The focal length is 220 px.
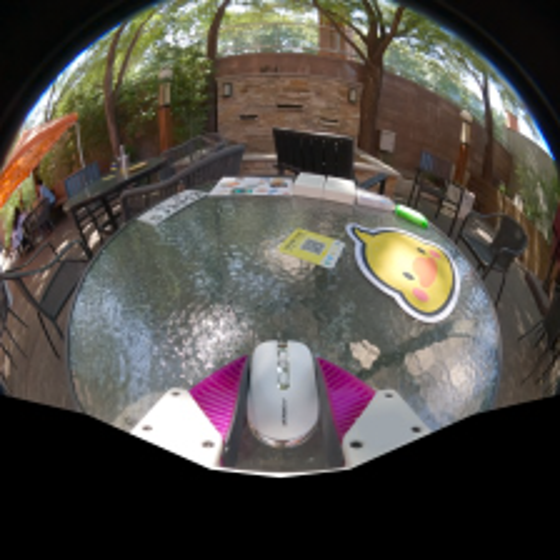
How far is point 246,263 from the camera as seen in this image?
0.306m

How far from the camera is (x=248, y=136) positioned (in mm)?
3338

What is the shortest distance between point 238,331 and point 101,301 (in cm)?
22.1

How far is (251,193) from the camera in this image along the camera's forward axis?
19.73 inches

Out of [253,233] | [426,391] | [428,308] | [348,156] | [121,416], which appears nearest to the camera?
[121,416]

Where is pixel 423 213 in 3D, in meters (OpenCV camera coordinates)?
(1.921, -0.878, 2.370)

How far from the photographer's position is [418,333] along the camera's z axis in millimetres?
222

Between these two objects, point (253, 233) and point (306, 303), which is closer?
point (306, 303)

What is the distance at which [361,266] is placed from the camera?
0.311 metres

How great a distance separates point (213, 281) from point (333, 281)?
158 mm

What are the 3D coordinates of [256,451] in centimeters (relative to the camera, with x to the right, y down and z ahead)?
(-1.9, 13.8, 13.4)

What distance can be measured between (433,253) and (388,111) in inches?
176.26

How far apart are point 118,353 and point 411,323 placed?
35.1cm

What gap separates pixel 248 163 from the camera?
2.101 meters

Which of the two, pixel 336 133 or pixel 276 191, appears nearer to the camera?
pixel 276 191

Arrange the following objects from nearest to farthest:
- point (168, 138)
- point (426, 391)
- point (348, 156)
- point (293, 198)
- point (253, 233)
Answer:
point (426, 391)
point (253, 233)
point (293, 198)
point (348, 156)
point (168, 138)

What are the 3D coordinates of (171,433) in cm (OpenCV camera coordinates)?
(-4.4, 6.3, 6.3)

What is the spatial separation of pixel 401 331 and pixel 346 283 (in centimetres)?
9.7

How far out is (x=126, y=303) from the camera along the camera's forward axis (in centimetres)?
23.9

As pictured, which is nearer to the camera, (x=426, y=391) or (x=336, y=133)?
(x=426, y=391)

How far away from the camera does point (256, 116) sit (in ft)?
10.048

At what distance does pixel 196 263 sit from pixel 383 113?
4659mm

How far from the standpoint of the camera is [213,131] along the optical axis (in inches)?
124.63
